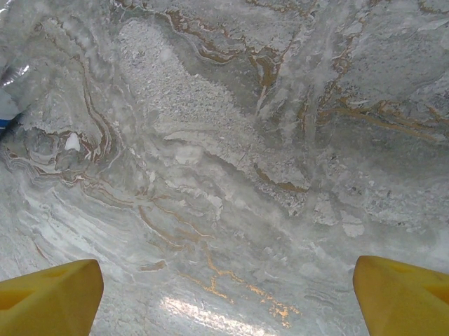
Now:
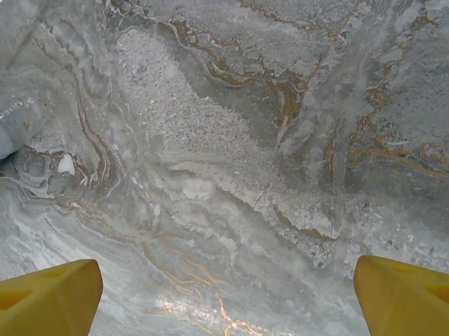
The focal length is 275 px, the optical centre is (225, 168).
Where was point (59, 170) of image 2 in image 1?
[66, 148]
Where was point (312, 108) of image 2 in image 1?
[286, 78]
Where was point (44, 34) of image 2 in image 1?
[55, 29]
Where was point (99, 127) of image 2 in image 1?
[103, 107]
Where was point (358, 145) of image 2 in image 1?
[325, 107]
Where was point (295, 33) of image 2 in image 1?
[272, 15]
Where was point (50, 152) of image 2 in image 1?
[59, 133]
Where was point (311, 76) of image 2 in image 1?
[285, 50]
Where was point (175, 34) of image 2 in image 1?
[169, 22]
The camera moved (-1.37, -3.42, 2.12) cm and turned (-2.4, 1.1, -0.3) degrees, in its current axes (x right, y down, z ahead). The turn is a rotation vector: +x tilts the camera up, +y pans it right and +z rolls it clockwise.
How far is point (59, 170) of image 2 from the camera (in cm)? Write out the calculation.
In image 1: (66, 148)
Lens distortion: small
Corrected for the turn = (66, 148) rotated by (2.4, -1.1, 0.3) degrees = (58, 135)
Disparity in y = 135 − 170 = -35 px
Pixels from centre = 135 − 168 = -33 px
Depth = (focal length × move down − pixels from centre × move ahead) ÷ disparity = (275 × (-3.42) − (-33) × 2.12) ÷ (-35) = (-940.5 − (-69.96)) ÷ (-35) = -870.54 ÷ (-35) = 24.9 cm
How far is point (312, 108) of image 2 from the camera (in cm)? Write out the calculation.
In image 1: (286, 78)
Lens distortion: small
Corrected for the turn = (286, 78) rotated by (2.4, -1.1, 0.3) degrees = (282, 66)
Disparity in y = 66 − 108 = -42 px
Pixels from centre = 66 − 168 = -102 px
Depth = (focal length × move down − pixels from centre × move ahead) ÷ disparity = (275 × (-3.42) − (-102) × 2.12) ÷ (-42) = (-940.5 − (-216.24)) ÷ (-42) = -724.26 ÷ (-42) = 17.2 cm
